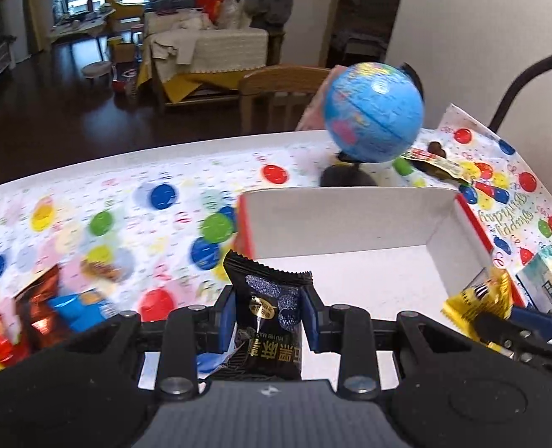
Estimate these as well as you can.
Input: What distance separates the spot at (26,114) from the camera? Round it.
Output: 1.82 m
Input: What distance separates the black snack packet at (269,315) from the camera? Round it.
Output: 0.14 m
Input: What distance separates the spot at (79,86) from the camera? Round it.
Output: 2.17 m
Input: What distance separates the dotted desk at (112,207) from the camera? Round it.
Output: 0.40 m
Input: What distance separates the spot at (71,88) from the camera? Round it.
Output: 2.12 m
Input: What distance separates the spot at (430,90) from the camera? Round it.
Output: 0.87 m
